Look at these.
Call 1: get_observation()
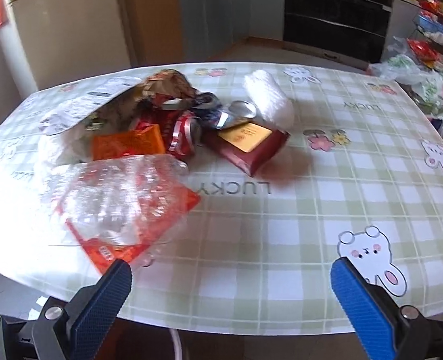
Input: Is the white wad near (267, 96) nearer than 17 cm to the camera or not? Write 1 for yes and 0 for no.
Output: 0
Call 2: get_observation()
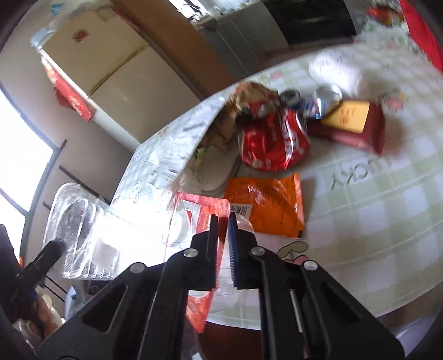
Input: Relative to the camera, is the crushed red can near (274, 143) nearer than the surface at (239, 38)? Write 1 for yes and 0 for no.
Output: 1
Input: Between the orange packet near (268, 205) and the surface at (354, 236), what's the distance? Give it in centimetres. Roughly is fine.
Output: The distance is about 11 cm.
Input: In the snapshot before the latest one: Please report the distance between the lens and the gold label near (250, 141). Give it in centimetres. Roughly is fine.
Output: The camera is 33 cm from the gold label near (250, 141).
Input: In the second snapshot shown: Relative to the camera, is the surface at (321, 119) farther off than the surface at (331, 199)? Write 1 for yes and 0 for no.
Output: 1
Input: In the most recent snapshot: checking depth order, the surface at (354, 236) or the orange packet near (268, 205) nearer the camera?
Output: The surface at (354, 236) is closest.
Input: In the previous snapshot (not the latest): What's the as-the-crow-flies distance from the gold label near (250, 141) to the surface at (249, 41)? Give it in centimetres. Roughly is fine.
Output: Just about 219 cm.
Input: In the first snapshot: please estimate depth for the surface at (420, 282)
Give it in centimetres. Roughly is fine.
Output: Maybe 20 cm.
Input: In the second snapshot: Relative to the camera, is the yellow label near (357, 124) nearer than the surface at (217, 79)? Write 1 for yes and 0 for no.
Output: 1
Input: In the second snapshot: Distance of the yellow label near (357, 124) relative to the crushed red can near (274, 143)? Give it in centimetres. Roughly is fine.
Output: It's about 12 cm.
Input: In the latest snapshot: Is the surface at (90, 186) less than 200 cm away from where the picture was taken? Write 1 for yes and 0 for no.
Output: 1
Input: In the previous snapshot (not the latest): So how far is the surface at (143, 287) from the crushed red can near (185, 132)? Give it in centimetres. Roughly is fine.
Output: Roughly 20 cm in a straight line.
